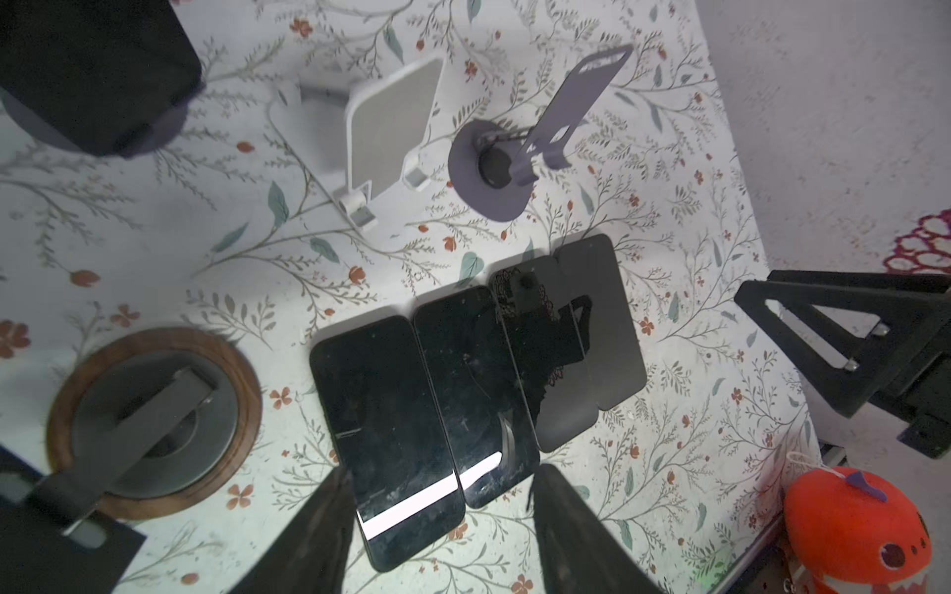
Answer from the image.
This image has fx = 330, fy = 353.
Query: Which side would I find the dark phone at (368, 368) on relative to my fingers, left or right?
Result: Left
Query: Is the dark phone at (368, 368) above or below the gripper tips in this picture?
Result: Above
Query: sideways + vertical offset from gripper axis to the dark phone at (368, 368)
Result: 5.1 centimetres to the left; 5.4 centimetres down
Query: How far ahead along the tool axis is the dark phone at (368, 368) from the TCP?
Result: 11.8 centimetres
